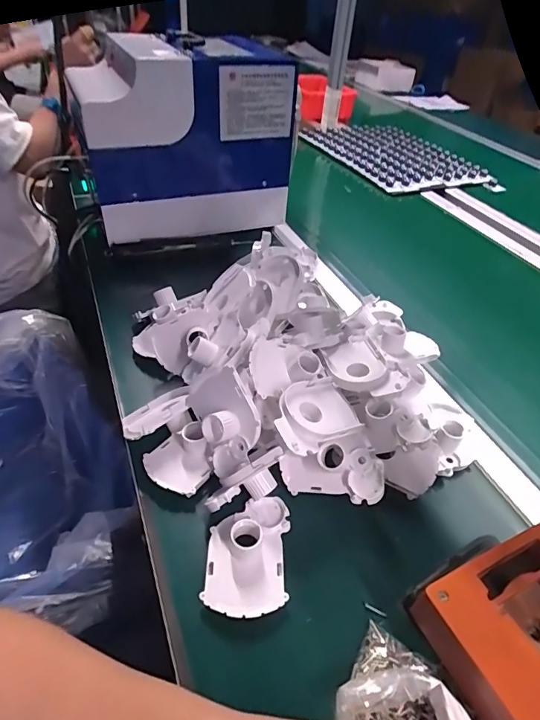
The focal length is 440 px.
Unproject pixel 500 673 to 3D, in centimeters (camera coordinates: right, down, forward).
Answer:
(14.9, 20.2, 28.2)

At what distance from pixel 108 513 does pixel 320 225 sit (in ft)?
4.10

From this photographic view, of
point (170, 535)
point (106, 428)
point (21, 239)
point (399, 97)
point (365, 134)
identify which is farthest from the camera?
point (399, 97)

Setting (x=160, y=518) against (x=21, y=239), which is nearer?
(x=160, y=518)

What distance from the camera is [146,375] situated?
0.55 m

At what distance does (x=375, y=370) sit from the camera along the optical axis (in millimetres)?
481

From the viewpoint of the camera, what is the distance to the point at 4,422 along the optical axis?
852mm

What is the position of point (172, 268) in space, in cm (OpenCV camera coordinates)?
(-16.3, -15.4, 73.5)

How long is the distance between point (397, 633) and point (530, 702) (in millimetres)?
101

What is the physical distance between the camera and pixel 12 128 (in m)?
0.77

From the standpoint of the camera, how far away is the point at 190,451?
0.45 m

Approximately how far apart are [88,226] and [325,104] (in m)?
0.83

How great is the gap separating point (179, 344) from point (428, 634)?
1.246 feet

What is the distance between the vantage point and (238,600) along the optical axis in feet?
1.15

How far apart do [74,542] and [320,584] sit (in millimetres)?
330

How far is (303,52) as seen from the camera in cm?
195.8

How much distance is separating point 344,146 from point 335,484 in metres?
1.00

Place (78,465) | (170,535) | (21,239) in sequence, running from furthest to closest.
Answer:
(21,239) > (78,465) > (170,535)

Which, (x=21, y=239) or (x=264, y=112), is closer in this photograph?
(x=264, y=112)

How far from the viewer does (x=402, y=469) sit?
17.07 inches

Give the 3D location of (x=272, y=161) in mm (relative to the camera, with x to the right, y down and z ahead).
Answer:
(4, -320, 705)

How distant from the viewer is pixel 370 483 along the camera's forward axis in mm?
409
